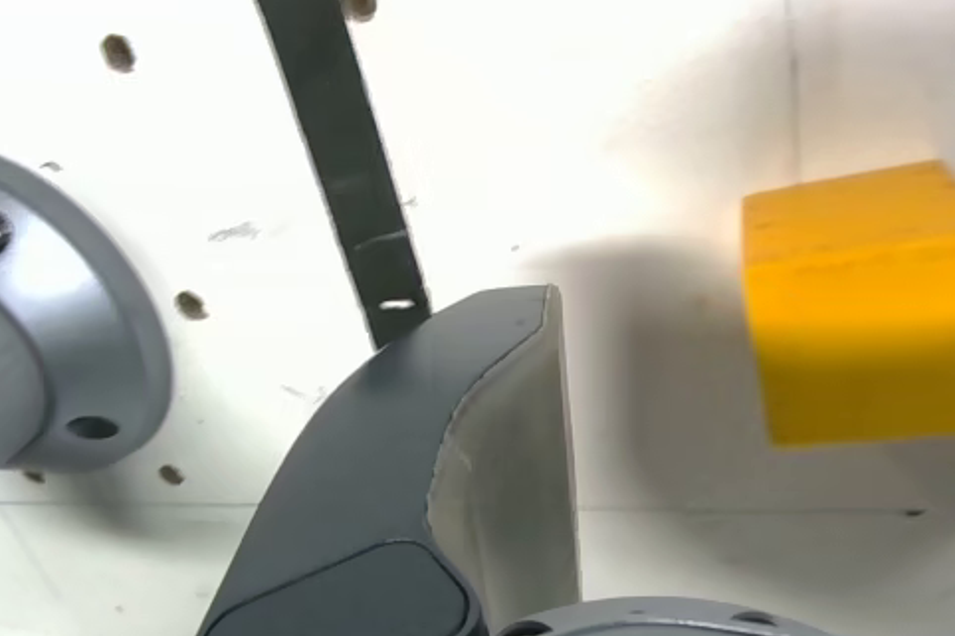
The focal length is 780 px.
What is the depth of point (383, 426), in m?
0.09
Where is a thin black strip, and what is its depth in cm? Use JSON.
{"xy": [337, 135], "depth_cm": 18.0}
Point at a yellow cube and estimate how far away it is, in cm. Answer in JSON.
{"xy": [870, 304], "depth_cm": 13.1}
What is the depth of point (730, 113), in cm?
15.9
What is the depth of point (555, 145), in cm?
17.1
